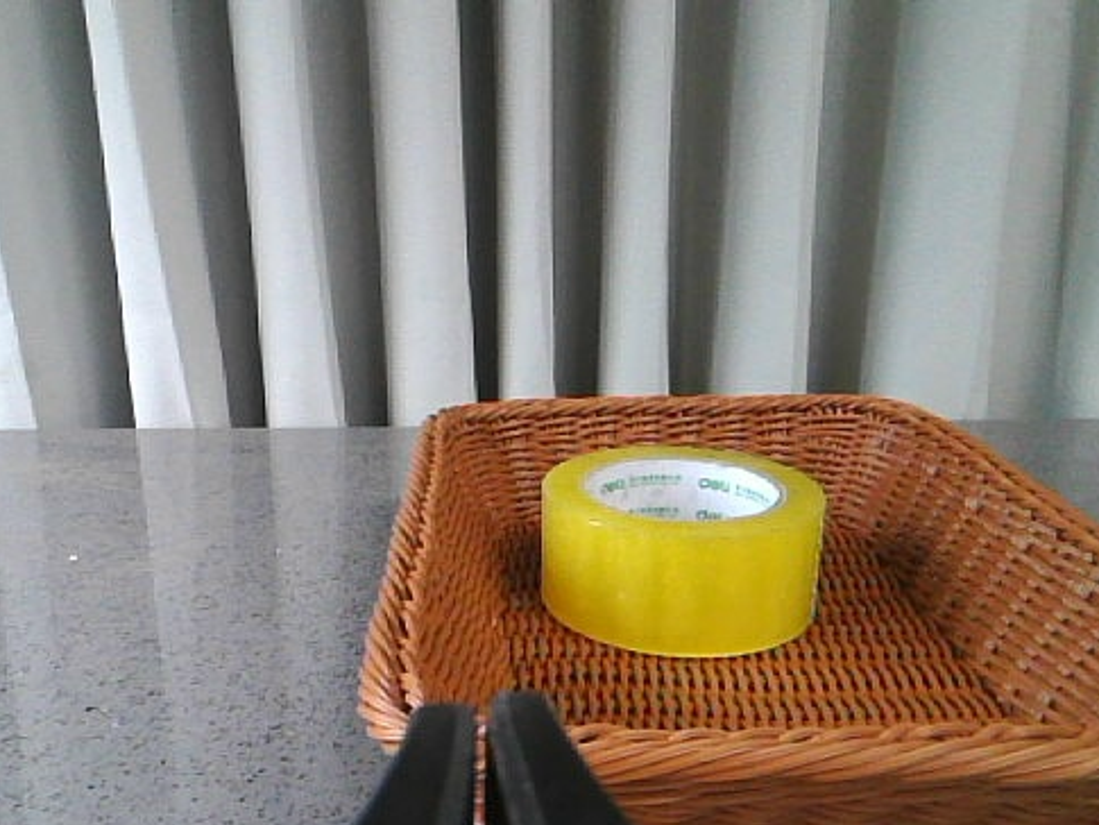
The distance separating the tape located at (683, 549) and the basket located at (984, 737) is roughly 0.151m.
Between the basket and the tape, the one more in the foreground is the basket.
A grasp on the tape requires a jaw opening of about 0.108m.
